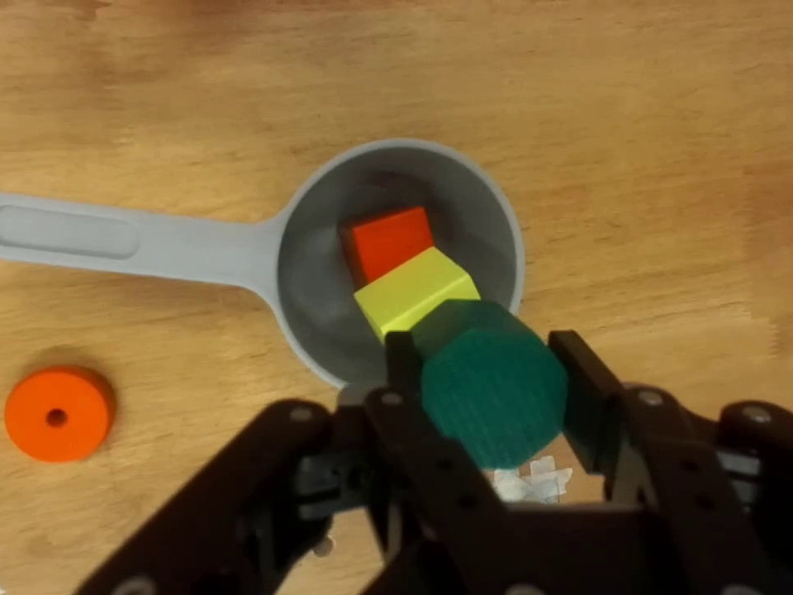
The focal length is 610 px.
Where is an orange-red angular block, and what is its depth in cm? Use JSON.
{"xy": [394, 240], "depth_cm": 21.8}
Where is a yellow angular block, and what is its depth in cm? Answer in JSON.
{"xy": [417, 290], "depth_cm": 19.9}
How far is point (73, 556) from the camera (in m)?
0.245
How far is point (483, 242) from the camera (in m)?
0.219
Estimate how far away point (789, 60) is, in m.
0.286
